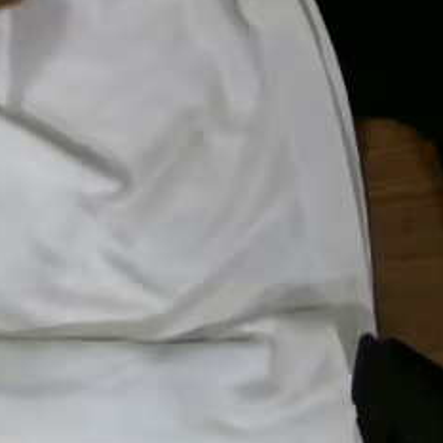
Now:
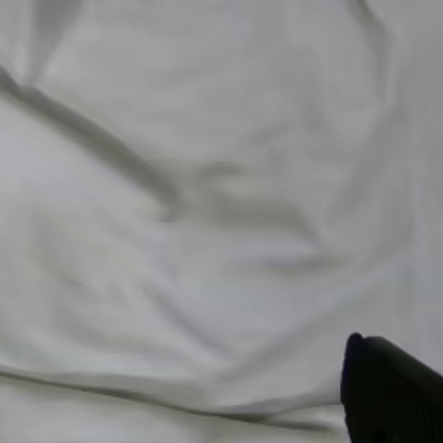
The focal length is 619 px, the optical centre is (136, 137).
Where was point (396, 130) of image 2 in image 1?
[273, 105]
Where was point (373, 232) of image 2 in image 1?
[267, 183]
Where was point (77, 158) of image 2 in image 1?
[44, 156]
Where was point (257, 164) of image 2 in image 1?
[177, 143]
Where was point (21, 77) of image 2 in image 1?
[6, 100]
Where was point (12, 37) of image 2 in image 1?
out of view
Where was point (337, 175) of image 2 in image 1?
[236, 144]
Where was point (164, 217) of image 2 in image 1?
[119, 196]
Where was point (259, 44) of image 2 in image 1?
[170, 55]
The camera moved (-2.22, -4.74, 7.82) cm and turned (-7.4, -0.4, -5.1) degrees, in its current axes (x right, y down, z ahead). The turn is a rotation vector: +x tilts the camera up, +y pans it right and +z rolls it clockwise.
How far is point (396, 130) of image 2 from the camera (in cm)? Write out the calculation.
Same point in image 1: (273, 105)
Lens distortion: small
Corrected for the turn = (273, 105) rotated by (7.4, 0.4, 5.1) degrees = (285, 37)
Parallax in x = 285 - 396 = -111 px
Pixels from centre = 285 - 136 = 149 px
Depth = (focal length × move right - pixels from centre × move ahead) / parallax = (619 × (-2.22) - 149 × 7.82) / (-111) = (-1374.18 - 1165.18) / (-111) = -2539.36 / (-111) = 22.9 cm
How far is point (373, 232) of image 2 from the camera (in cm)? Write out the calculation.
Same point in image 1: (267, 183)
Lens distortion: small
Corrected for the turn = (267, 183) rotated by (7.4, 0.4, 5.1) degrees = (270, 115)
Parallax in y = 115 - 232 = -117 px
Pixels from centre = 115 - 137 = -22 px
Depth = (focal length × move down - pixels from centre × move ahead) / parallax = (619 × (-4.74) - (-22) × 7.82) / (-117) = (-2934.06 - (-172.04)) / (-117) = -2762.02 / (-117) = 23.6 cm
